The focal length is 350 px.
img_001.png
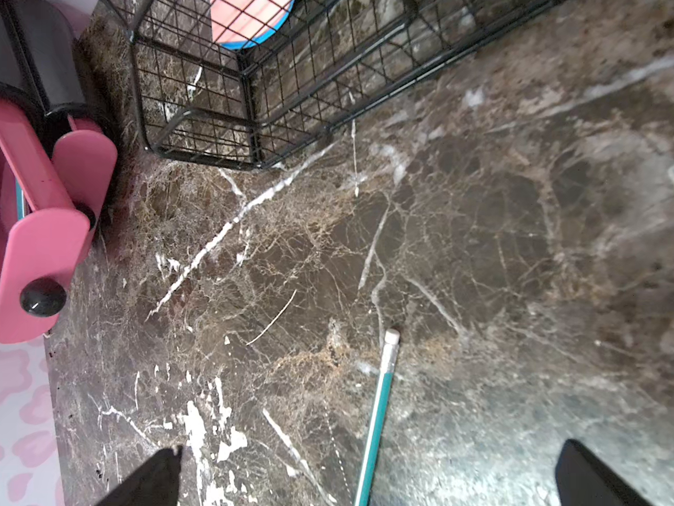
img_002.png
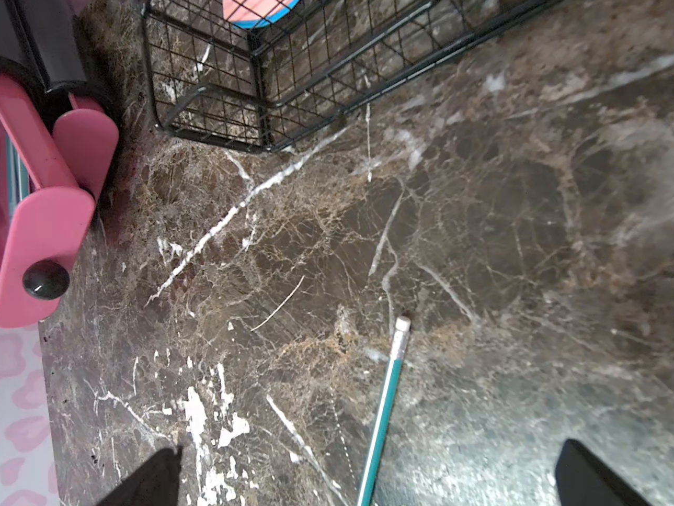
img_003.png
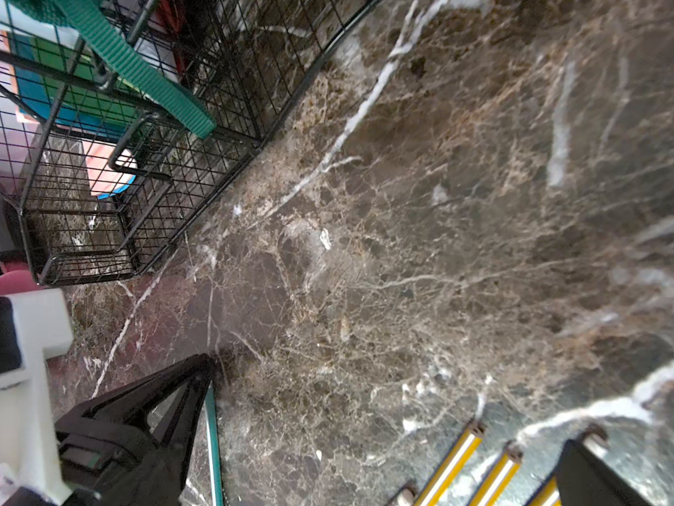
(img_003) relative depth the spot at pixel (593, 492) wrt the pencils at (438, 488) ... -0.09 m.
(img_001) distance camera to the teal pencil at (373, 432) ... 0.18 m.
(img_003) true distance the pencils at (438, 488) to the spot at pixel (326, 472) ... 0.07 m.
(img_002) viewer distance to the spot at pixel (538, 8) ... 0.14 m.
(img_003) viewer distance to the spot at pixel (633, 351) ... 0.12 m.
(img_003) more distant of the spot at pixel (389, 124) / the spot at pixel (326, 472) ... The spot at pixel (326, 472).
